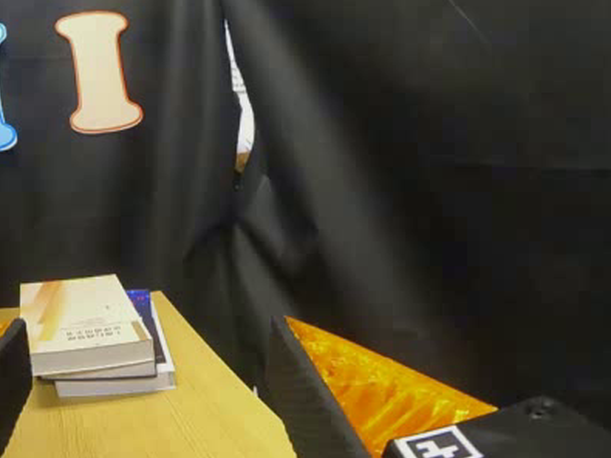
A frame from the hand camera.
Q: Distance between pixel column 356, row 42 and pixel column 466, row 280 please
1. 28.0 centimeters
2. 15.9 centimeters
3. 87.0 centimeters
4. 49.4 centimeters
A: 4. 49.4 centimeters
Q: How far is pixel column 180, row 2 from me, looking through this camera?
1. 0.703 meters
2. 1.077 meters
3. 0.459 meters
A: 2. 1.077 meters
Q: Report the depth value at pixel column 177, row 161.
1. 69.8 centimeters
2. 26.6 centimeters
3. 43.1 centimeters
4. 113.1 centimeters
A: 4. 113.1 centimeters
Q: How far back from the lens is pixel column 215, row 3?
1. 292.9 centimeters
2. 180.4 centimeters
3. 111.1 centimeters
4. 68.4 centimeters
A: 3. 111.1 centimeters
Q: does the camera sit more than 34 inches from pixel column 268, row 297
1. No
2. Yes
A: 2. Yes
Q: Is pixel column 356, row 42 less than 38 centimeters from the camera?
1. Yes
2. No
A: 2. No
